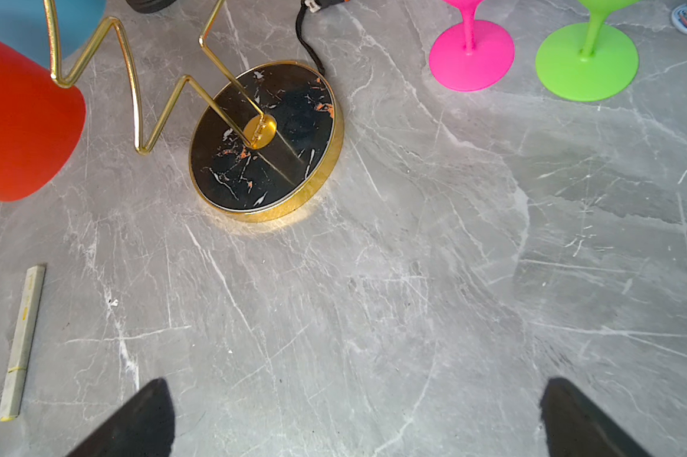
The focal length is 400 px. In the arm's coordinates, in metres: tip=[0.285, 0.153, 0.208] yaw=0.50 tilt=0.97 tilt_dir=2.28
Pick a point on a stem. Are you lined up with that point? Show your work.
Stem: at (597, 17)
Spot straight below the gripper: (448, 398)
Error right in the picture ≈ 0.129 m
Error up in the picture ≈ 0.218 m
Picture right, in the arm's axes = (cos(yaw), sin(yaw)) = (cos(0.50), sin(0.50)) = (0.878, 0.479)
Picture up, in the arm's axes = (-sin(yaw), cos(yaw)) = (-0.479, 0.878)
Move = error right * picture right + error up * picture up = 0.129 * (0.878, 0.479) + 0.218 * (-0.479, 0.878) = (0.009, 0.253) m
New position = tip + move = (0.285, 0.153) + (0.009, 0.253) = (0.294, 0.406) m
Length of the move = sqrt(0.009^2 + 0.253^2) = 0.253 m
Lined up (within 0.02 m)? 0.253 >= 0.02, so no
